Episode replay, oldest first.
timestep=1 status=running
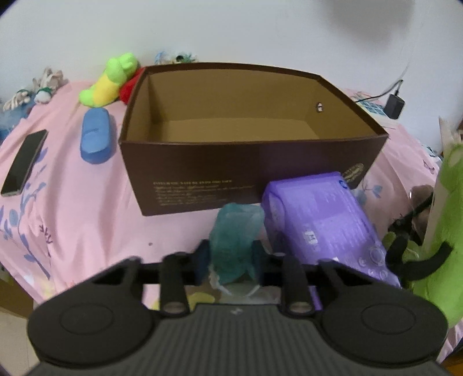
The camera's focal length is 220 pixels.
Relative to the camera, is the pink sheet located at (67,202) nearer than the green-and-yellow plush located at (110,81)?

Yes.

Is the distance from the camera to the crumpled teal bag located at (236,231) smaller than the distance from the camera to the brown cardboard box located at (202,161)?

Yes.

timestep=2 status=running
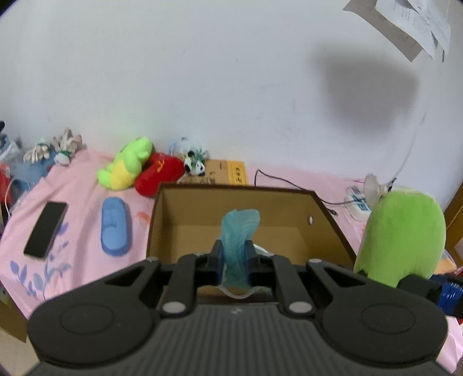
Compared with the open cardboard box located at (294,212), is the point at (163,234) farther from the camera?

No.

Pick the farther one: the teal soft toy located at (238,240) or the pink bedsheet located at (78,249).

The pink bedsheet.

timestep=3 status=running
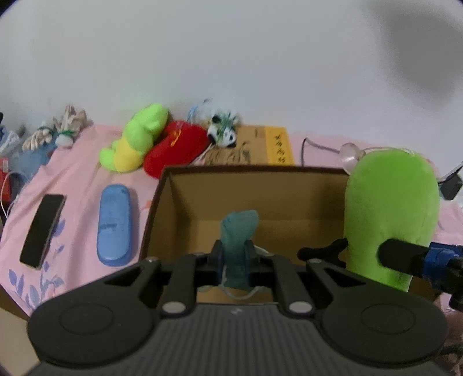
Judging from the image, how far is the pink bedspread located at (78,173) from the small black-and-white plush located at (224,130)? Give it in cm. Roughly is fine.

Around 34 cm.

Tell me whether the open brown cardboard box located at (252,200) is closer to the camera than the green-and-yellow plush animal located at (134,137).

Yes.

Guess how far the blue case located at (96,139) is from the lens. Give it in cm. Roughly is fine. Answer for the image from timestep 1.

Around 29 cm.

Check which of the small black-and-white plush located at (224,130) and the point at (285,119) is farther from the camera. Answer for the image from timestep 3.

The point at (285,119).

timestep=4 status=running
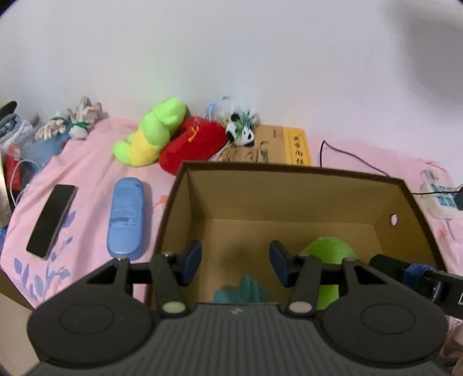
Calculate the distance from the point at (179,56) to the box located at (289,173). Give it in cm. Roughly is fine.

Around 37 cm.

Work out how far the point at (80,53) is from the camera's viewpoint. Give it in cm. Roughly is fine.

Around 36 cm.

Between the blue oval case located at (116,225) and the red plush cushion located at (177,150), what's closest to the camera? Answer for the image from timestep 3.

The blue oval case.

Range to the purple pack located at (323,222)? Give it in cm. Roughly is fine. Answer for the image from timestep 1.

Around 19 cm.

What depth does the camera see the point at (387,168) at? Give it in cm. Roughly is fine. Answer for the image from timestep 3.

Around 12 cm.

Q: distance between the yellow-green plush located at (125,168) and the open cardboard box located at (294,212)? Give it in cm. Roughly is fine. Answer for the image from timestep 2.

Around 42 cm.

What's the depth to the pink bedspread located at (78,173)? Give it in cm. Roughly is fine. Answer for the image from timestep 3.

Around 38 cm.

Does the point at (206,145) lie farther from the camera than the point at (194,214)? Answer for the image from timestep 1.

No.

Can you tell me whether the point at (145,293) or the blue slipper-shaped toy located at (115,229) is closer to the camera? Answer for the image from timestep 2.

The point at (145,293).

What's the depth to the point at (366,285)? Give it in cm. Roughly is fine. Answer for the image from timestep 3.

Around 7 cm.

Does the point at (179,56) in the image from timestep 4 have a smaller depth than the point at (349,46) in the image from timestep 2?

Yes.

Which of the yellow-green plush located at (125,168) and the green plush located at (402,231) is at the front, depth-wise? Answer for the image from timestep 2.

The green plush.

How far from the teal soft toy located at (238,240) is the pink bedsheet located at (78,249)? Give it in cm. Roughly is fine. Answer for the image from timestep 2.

Around 38 cm.

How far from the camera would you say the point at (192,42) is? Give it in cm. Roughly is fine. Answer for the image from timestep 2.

Around 46 cm.

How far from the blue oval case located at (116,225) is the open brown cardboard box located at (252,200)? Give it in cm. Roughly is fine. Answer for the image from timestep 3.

Around 21 cm.

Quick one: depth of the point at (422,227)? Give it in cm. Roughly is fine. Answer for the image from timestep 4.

Around 21 cm.

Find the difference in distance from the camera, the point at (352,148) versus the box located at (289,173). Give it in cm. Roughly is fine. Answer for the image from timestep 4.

Around 23 cm.

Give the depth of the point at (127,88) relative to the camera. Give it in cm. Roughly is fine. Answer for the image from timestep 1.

Around 39 cm.

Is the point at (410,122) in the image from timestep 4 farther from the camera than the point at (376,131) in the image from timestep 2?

No.

